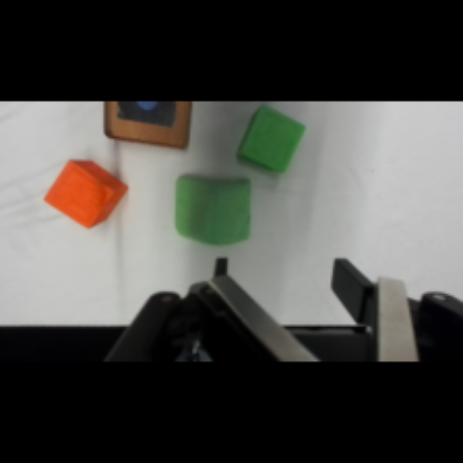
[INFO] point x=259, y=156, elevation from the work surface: 2.0 inches
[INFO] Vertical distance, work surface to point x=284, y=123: 2.1 inches
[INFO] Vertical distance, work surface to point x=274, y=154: 2.0 inches
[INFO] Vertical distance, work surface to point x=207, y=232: 1.5 inches
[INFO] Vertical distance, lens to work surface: 13.4 inches
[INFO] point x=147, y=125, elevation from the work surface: 1.5 inches
